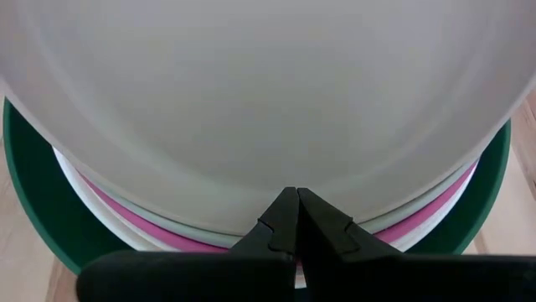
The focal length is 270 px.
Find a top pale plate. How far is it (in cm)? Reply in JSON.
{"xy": [268, 101], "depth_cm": 12.5}
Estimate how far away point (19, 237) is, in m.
0.142
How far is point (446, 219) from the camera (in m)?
0.123
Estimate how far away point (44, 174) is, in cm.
12.0
